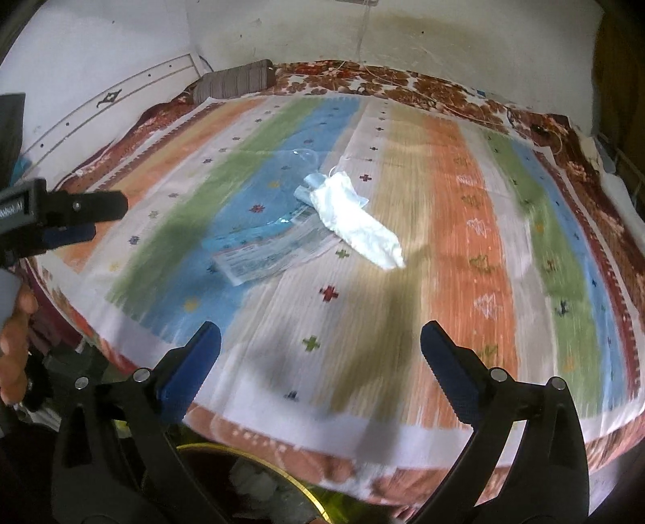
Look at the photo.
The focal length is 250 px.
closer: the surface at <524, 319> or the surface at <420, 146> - The surface at <524, 319>
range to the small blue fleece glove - No small blue fleece glove visible
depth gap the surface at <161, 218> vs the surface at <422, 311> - 108 mm
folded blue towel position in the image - Folded blue towel not found
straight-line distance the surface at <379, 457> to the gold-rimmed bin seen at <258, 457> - 114 mm
